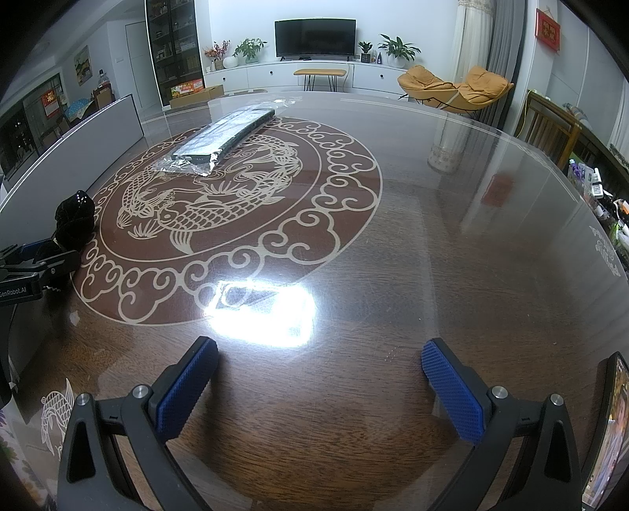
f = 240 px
The depth of pixel (330, 297) is 14.3 centimetres.
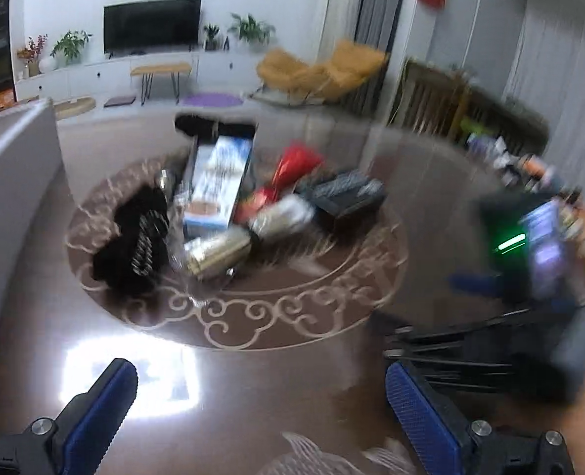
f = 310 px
The depth of pixel (401, 339) is 15.7 centimetres.
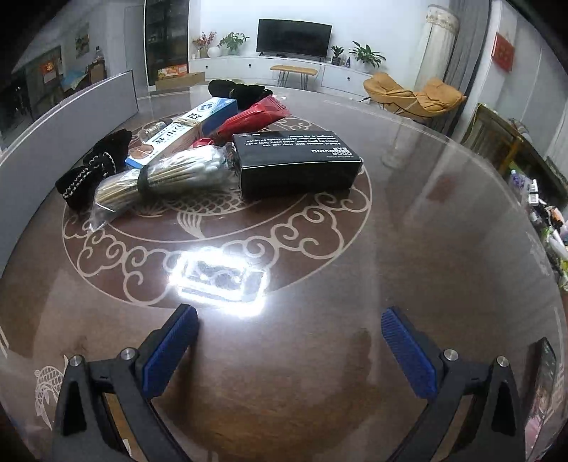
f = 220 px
The depth of pixel (440, 289) is 15.2 centimetres.
